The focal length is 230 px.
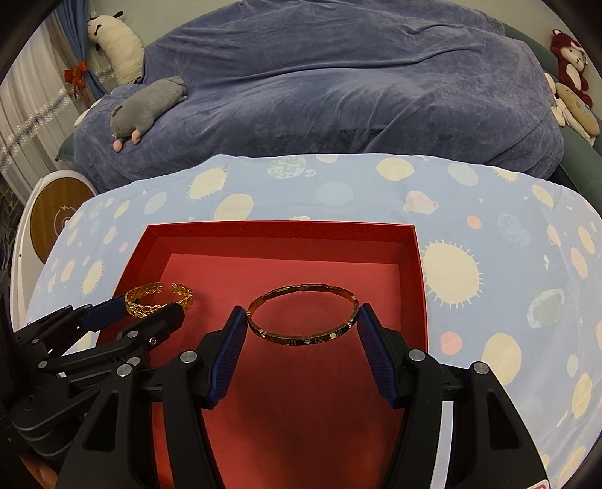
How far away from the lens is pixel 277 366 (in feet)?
0.512

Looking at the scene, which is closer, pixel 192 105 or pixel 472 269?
pixel 472 269

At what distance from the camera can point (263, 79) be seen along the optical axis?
0.792 meters

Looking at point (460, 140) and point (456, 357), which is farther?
point (460, 140)

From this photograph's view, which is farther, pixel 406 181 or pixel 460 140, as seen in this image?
pixel 460 140

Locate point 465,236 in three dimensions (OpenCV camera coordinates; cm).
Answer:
(16.4, -1.7, 19.2)

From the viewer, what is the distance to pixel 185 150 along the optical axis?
0.698 meters

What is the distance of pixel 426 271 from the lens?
179mm

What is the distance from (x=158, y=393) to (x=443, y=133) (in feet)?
2.672

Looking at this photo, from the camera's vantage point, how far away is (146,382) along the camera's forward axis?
63mm

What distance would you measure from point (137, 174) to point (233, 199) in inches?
32.56

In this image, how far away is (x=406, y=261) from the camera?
16.2cm

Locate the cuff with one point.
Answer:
[158, 297]

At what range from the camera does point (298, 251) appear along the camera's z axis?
0.636 ft

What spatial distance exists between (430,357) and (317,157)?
277 millimetres

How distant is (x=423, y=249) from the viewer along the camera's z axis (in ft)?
0.629

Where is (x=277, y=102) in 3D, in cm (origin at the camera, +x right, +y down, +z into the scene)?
(-7.8, -46.2, 60.8)

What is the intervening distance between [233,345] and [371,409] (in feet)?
0.350
